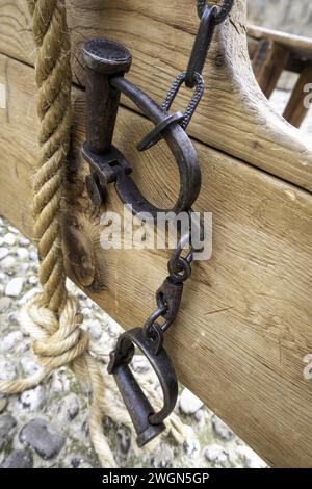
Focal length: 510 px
- the depth at the metal clamp at [103, 130]?
Options: 0.712 m | 0.249 m | 0.353 m | 0.501 m
- 0.353 m
- Estimate, in the real 3D scene, the distance from the metal clamp at [103, 130] to the rope knot at [54, 332].
Options: 0.212 m | 0.107 m | 0.417 m | 0.055 m
- 0.212 m
- The rope knot: less than 0.84 m from camera?
Options: Yes | No
- Yes
- How far into the scene is point [140, 252], counting from the camera?
Options: 0.408 m | 0.282 m
- 0.408 m
- does point [267, 287] exceed 0.26 m in distance from the camera
Options: No | Yes
- Yes
